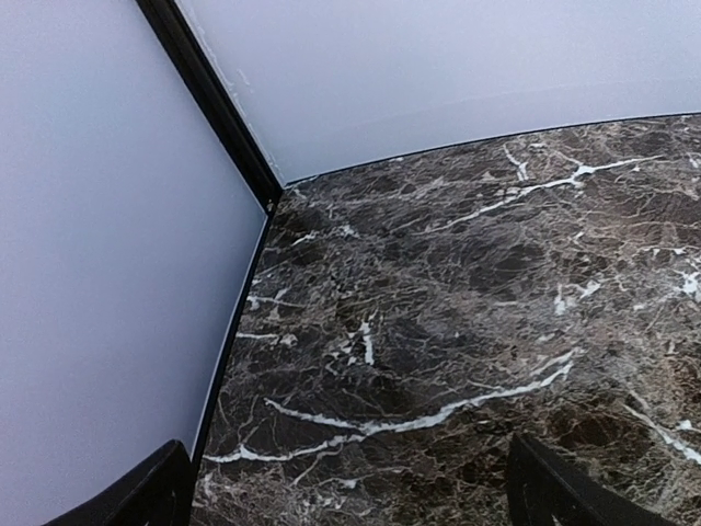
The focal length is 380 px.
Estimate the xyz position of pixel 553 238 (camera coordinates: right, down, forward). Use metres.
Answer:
(0.178, -0.022, 0.281)

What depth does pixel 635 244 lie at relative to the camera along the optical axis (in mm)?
242

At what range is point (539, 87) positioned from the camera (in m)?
0.37

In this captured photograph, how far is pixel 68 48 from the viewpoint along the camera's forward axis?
0.23 metres

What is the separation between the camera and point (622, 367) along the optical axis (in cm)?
19.3

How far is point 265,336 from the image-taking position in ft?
1.07

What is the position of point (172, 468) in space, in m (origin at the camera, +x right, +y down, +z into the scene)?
(-0.044, 0.053, 0.081)

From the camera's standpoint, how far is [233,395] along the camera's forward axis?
29.6cm

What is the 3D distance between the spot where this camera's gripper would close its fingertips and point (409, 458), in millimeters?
146

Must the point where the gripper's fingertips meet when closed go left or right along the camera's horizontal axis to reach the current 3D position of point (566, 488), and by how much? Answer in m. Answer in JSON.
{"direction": "right", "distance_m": 0.046}

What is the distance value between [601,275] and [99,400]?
40.0 centimetres

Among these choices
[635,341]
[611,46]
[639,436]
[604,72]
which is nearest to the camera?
[639,436]

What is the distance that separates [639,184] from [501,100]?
191 millimetres

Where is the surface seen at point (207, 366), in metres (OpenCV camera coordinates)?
(-0.135, 0.103, 0.355)

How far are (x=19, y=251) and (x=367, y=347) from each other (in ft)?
0.89

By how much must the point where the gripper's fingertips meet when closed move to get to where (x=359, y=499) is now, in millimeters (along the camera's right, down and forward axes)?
(9, 94, 113)

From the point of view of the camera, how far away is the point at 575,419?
18.7 centimetres

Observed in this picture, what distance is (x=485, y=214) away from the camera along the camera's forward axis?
1.078 feet

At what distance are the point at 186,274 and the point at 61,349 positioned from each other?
16.3cm

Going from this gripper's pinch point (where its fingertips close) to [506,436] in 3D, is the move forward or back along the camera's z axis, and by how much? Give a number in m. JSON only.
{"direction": "forward", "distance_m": 0.107}

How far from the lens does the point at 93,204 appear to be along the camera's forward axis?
26.5cm

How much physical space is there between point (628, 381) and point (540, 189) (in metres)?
0.20

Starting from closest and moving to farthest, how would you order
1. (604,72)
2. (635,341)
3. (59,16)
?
(635,341) → (59,16) → (604,72)

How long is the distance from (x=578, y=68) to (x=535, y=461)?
447mm

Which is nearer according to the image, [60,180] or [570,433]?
[570,433]

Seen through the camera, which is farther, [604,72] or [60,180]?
[604,72]

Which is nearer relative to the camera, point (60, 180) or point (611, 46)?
point (60, 180)
